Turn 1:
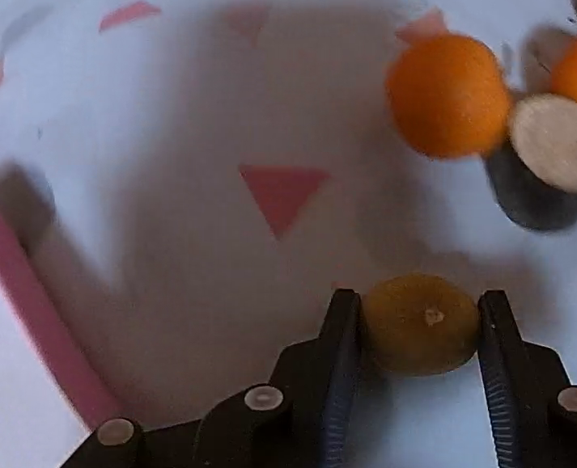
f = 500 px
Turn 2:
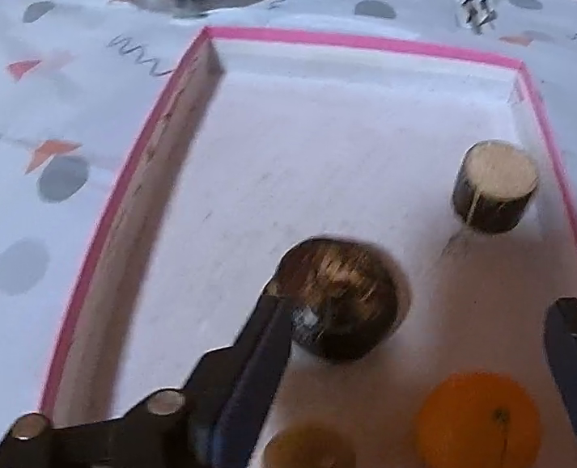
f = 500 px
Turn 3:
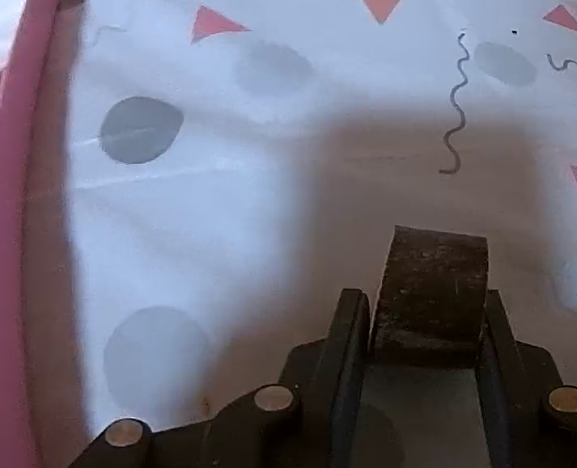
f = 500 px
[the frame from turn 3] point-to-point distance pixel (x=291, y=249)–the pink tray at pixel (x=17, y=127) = 4 in
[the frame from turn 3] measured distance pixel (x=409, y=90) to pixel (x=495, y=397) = 5 in
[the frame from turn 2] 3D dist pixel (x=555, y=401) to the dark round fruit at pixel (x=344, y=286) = 4 in
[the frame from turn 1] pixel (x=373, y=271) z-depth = 5 in
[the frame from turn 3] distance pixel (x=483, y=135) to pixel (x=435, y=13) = 3 in
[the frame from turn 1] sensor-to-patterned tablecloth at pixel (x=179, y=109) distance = 6 in
